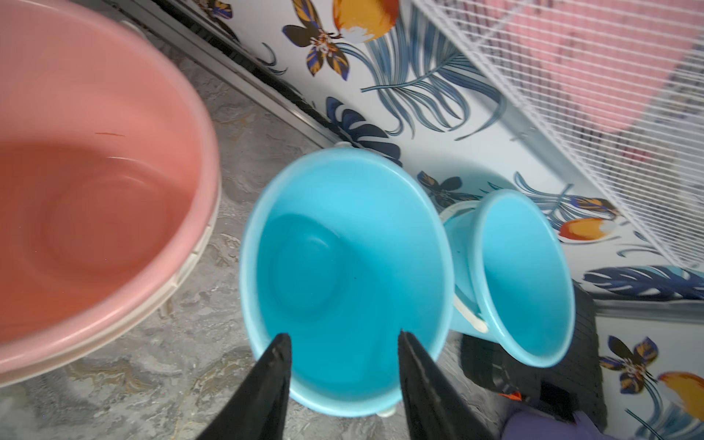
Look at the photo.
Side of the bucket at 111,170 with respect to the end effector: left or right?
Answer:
left
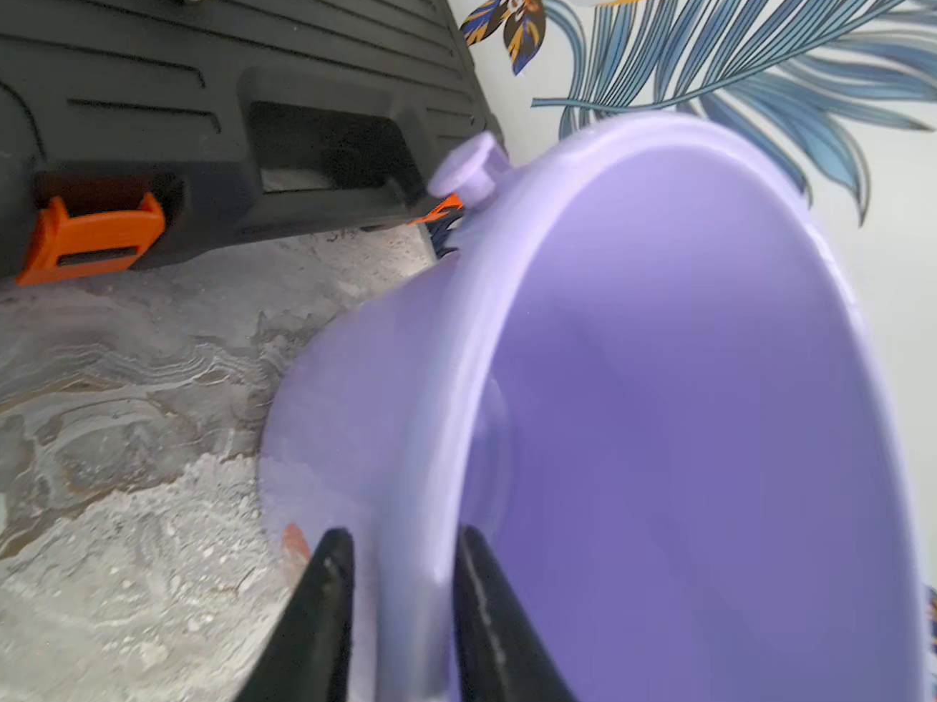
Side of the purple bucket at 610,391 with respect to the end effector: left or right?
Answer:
right
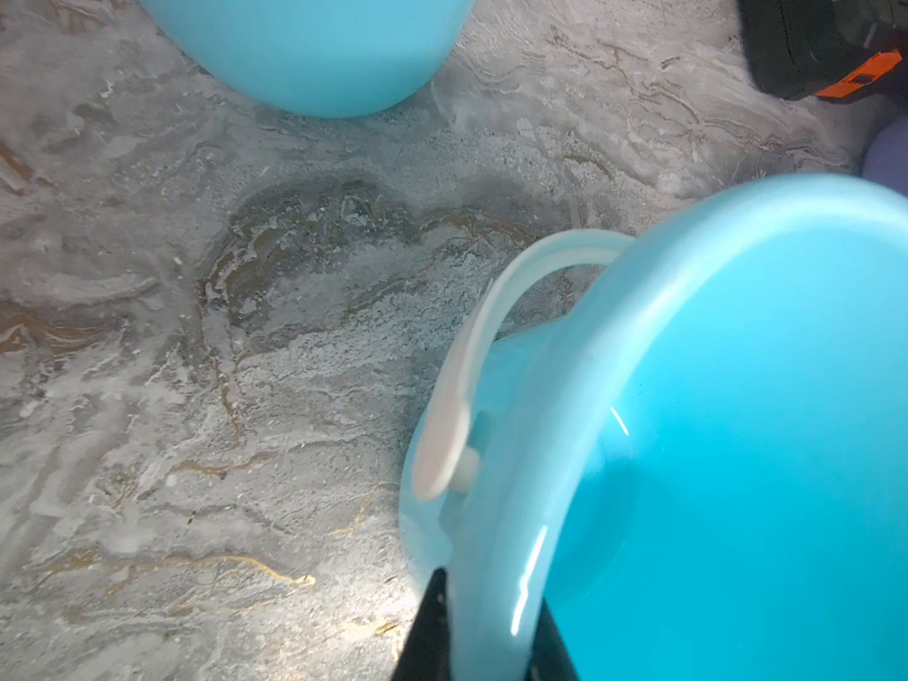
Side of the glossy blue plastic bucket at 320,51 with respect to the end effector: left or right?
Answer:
left
